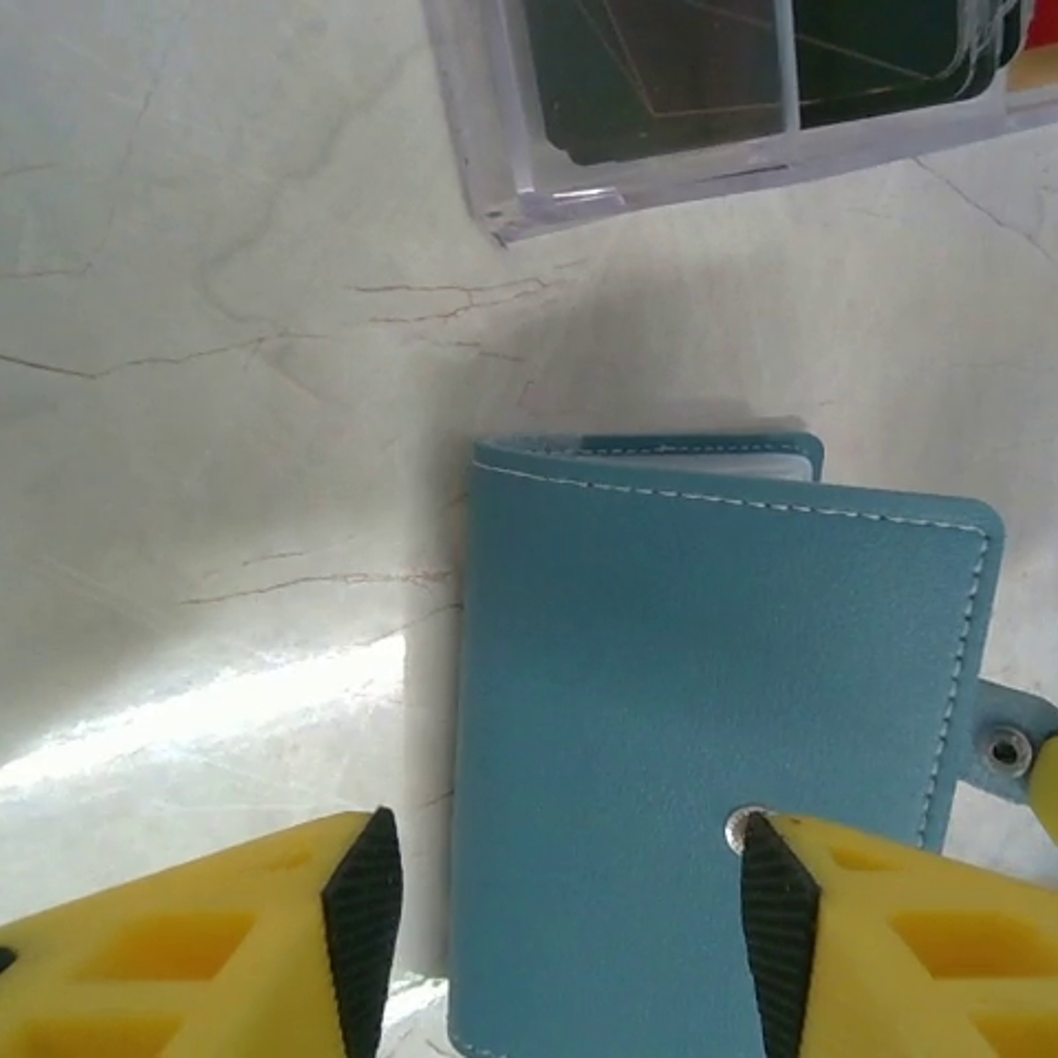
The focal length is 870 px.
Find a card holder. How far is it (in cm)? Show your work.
Location: (702, 644)
Edges: (460, 737), (971, 759)
Span in the image = sqrt((971 - 460)^2 + (759 - 737)^2) = 511 px
Actual span: about 7.4 cm
Distance from the camera = focal length * actual span / span in the image = 870 * 7.4 / 511 = 12.6 cm
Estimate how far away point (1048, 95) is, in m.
0.118
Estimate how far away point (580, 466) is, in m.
0.123
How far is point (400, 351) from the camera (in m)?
0.126
